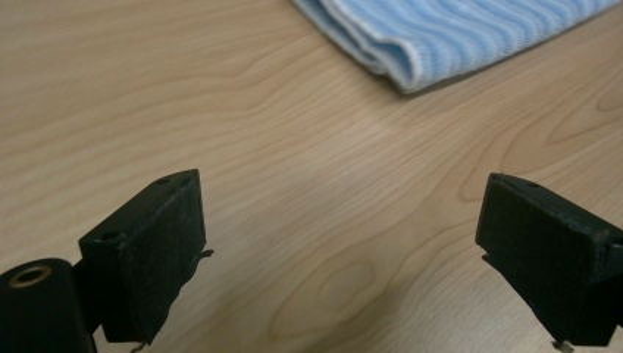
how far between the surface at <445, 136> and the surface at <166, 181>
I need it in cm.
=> 13.5 cm
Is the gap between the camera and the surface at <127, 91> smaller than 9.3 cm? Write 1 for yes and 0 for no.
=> 0
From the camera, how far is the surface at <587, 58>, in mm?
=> 207 mm
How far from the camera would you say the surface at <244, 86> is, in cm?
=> 17.0 cm
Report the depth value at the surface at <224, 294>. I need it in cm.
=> 11.6 cm
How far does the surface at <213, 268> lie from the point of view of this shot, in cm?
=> 12.1 cm
